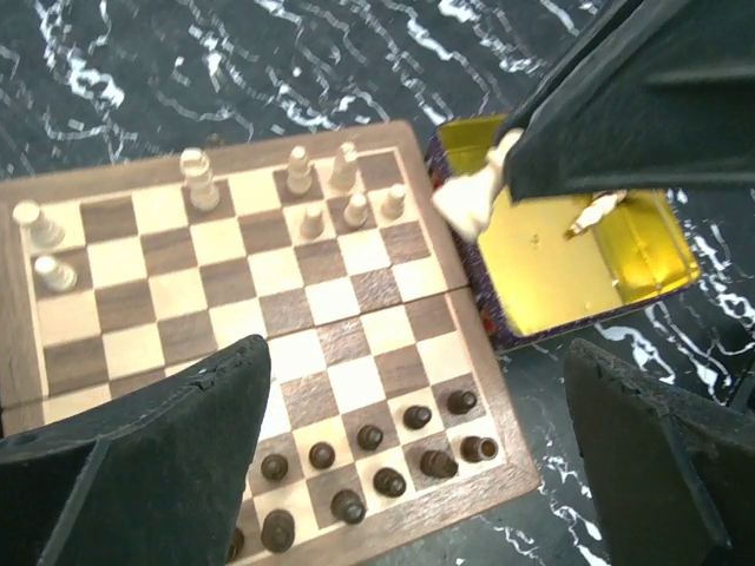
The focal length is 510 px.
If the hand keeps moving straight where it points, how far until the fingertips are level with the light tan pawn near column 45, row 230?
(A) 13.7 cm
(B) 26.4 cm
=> A
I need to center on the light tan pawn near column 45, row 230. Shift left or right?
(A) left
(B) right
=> A
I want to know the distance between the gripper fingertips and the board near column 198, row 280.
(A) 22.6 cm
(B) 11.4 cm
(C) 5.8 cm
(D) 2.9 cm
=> A
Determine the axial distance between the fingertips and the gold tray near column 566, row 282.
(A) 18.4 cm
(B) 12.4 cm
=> A
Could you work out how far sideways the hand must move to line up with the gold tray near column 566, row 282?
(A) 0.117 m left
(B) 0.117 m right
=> B
